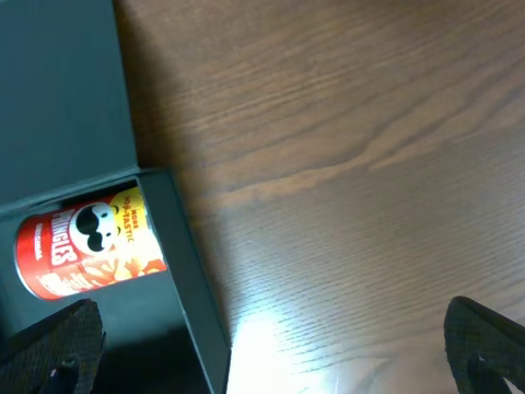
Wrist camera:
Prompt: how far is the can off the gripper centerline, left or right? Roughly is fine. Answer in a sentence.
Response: Centering the tool tip on the can calls for a sideways translation of 0.12 m left.

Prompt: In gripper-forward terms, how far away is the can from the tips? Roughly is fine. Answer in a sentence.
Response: Counting only the direction the gripper points, the can is ahead of the jaw tips by 0.13 m.

